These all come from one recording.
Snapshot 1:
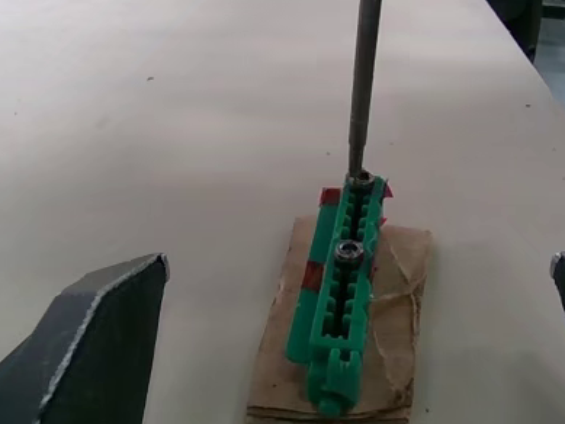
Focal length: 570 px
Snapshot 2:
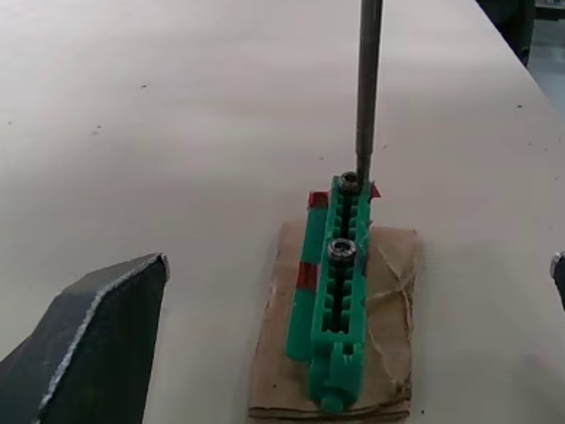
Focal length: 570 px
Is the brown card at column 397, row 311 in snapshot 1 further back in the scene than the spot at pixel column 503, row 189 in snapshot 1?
No

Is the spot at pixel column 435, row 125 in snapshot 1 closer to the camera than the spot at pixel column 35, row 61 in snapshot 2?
Yes

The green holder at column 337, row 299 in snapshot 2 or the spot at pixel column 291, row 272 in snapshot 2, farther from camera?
The spot at pixel column 291, row 272 in snapshot 2

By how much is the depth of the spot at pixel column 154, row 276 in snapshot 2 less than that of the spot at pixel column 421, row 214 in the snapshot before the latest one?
3.8 cm

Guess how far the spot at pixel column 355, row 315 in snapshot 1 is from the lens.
Roughly 9.3 cm

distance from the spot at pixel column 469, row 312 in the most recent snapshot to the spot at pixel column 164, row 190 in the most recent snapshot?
Roughly 7.9 cm

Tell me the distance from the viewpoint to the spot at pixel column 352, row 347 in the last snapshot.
Roughly 9.3 cm

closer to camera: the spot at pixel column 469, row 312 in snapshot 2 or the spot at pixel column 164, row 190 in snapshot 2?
The spot at pixel column 469, row 312 in snapshot 2

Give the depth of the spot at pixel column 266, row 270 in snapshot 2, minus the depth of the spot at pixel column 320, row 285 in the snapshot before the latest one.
2.1 cm

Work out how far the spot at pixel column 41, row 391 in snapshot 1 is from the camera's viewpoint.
Roughly 6.2 cm

